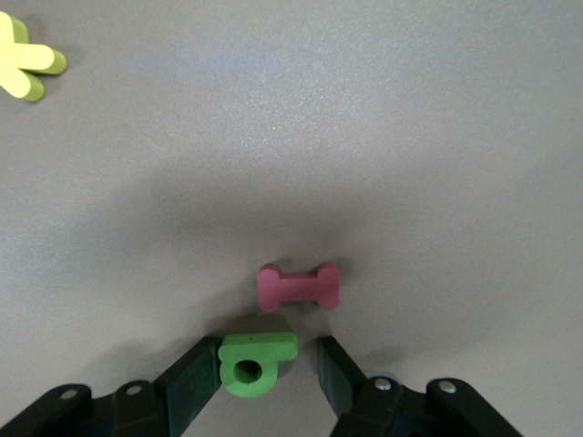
Prompt: Any idea how far the spot at pixel (351,306) is from the spot at pixel (54,197)? [cm]
Response: 12.7

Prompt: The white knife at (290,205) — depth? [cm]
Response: not in this picture

Prompt: Locate a green letter and estimate the distance from the camera (cm).
Response: (255,361), 14.8 cm

Prompt: Give me the range from the camera to the dark pink letter. [cm]
Response: 13.7

